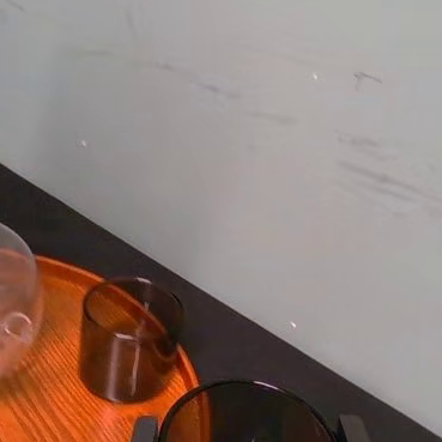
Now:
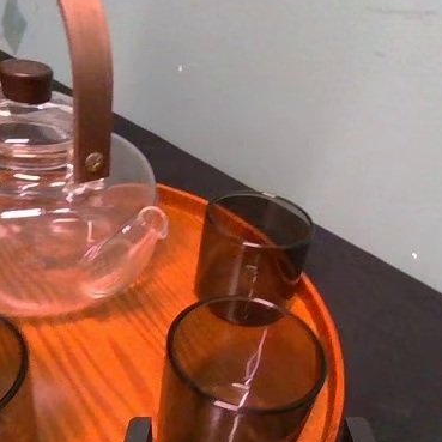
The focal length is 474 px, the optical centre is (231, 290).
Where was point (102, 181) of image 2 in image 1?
out of view
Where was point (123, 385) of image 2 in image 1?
out of view
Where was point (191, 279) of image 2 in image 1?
[75, 358]
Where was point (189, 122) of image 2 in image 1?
[92, 192]
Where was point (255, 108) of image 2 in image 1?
[151, 185]
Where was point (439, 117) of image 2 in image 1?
[303, 207]
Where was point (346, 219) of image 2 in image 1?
[234, 289]
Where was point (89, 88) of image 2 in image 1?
out of view
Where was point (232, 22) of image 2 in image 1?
[128, 107]
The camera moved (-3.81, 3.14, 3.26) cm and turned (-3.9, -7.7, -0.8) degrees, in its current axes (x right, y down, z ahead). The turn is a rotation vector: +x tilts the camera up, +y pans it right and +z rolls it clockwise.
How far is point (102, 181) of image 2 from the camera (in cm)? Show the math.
Same point in image 1: out of view, so can't triangulate
Depth ≈ 24.1 cm
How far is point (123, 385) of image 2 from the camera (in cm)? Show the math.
Same point in image 1: out of view, so can't triangulate
Depth ≈ 24.1 cm
